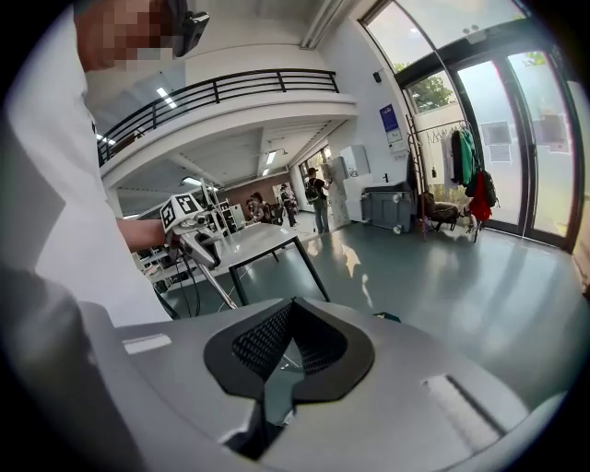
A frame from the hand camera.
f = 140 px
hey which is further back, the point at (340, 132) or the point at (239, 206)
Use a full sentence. Comparing how far the point at (340, 132) and the point at (239, 206) are from the camera, the farther is the point at (239, 206).
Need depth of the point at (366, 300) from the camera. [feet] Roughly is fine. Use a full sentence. The scene depth at the point at (366, 300) is 3 ft.
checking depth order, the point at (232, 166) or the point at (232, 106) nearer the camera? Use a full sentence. Of the point at (232, 166) and the point at (232, 106), the one in front from the camera's view is the point at (232, 106).
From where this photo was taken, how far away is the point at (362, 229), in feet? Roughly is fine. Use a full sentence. The distance between the lens and the point at (362, 229) is 8 ft.
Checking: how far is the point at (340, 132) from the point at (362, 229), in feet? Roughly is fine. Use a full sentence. Between the point at (340, 132) and the point at (362, 229), the distance is 8 ft.
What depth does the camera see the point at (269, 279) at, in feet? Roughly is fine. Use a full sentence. The z-distance from the camera to the point at (269, 279) is 6 ft.
